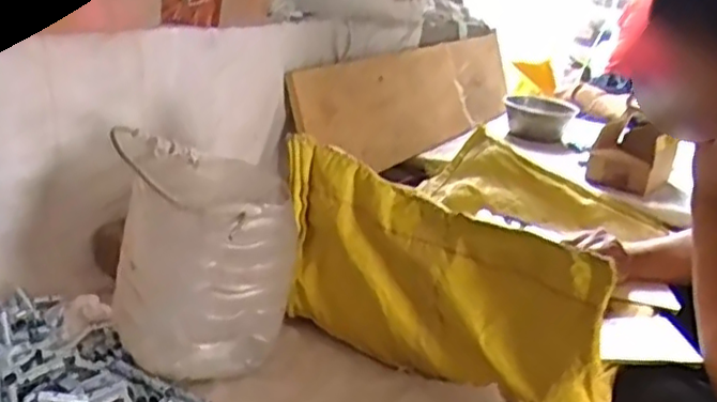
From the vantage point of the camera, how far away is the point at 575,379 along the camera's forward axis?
1.920 ft

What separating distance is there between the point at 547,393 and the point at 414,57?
0.676m

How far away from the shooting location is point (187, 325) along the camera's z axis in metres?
0.609

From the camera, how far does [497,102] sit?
1323mm

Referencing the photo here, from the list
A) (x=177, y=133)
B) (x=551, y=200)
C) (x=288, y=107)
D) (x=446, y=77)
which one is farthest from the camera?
(x=446, y=77)

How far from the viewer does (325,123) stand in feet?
3.213

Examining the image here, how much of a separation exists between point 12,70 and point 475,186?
68.5 cm

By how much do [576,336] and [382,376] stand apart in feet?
0.658

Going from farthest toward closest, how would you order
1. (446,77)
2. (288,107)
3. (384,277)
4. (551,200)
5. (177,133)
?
(446,77) → (551,200) → (288,107) → (177,133) → (384,277)

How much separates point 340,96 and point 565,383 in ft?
1.799

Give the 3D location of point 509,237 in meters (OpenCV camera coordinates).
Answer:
(0.129, 0.032, 0.604)

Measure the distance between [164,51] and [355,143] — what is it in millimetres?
346

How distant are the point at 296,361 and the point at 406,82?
578 mm

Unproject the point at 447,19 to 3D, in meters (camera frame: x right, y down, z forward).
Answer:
(0.156, -0.316, 1.231)

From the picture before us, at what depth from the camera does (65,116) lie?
0.664 metres

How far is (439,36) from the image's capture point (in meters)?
1.210

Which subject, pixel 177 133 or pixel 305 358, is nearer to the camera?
pixel 305 358

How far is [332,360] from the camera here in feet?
2.317

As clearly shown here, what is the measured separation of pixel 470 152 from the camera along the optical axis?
3.656ft

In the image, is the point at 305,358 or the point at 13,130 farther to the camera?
the point at 305,358

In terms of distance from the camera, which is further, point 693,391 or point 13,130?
point 693,391

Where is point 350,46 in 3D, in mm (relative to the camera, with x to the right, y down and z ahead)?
(-12, -227, 1039)

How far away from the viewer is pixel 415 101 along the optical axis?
1153 millimetres
